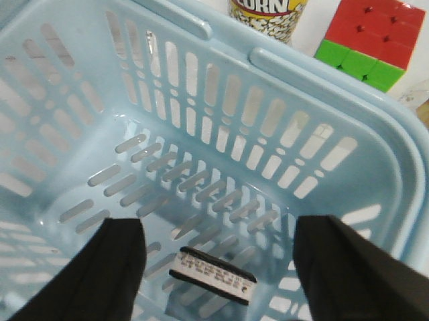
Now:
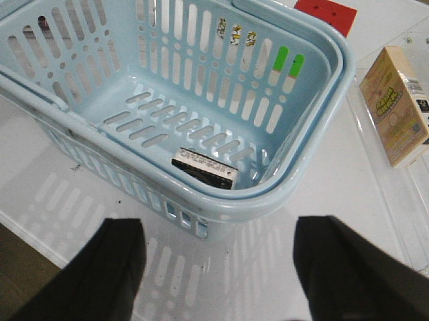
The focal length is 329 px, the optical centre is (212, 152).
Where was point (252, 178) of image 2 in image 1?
[276, 257]
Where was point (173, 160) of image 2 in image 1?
[171, 270]
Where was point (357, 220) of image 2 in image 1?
hidden
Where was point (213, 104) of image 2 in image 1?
[225, 155]
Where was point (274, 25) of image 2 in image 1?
[313, 96]
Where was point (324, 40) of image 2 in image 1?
[395, 131]
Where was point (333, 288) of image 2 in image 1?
on the gripper
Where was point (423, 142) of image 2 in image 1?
out of view
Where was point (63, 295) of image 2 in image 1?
on the gripper
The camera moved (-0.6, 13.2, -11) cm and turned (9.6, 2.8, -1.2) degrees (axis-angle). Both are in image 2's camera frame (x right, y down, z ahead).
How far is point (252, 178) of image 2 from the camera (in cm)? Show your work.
Match in image 1: (276, 257)
Lens distortion: small
With the camera's turn undone = (276, 257) rotated by (-9.6, -2.8, 1.2) degrees = (260, 322)
Shift in y = 322 − 178 = 144 px
Pixels from centre = 322 − 152 = 170 px
Depth = (focal length × move down − pixels from centre × move ahead) / shift = (329 × 13.2 − 170 × (-11)) / 144 = (4342.8 − (-1870)) / 144 = 6212.8 / 144 = 43.1 cm
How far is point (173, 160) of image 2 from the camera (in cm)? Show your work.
Match in image 1: (171, 270)
Lens distortion: small
With the camera's turn undone = (171, 270) rotated by (-9.6, -2.8, 1.2) degrees = (147, 337)
Shift in y = 337 − 160 = 177 px
Pixels from centre = 337 − 152 = 185 px
Depth = (focal length × move down − pixels from centre × move ahead) / shift = (329 × 13.2 − 185 × (-11)) / 177 = (4342.8 − (-2035)) / 177 = 6377.8 / 177 = 36.0 cm
